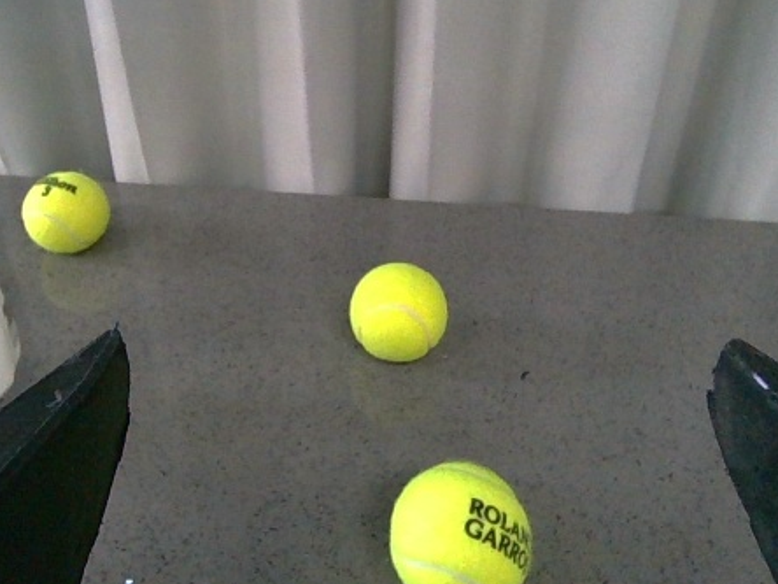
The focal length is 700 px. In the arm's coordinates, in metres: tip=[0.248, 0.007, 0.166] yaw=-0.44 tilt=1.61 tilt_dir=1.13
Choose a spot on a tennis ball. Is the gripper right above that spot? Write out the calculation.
Tennis ball: at (461, 544)
Spot straight below the gripper: below the picture
Error right in the picture ≈ 0.034 m
Error up in the picture ≈ 0.120 m
Picture right, in the arm's axes = (cos(yaw), sin(yaw)) = (cos(-0.44), sin(-0.44)) = (0.905, -0.426)
Picture up, in the arm's axes = (-sin(yaw), cos(yaw)) = (0.426, 0.905)
Move = error right * picture right + error up * picture up = 0.034 * (0.905, -0.426) + 0.120 * (0.426, 0.905) = (0.082, 0.094) m
Target = tip + move = (0.248, 0.007) + (0.082, 0.094) = (0.330, 0.101) m
Distance to move = sqrt(0.082^2 + 0.094^2) = 0.125 m
Lined up (within 0.02 m)? 0.125 >= 0.02, so no
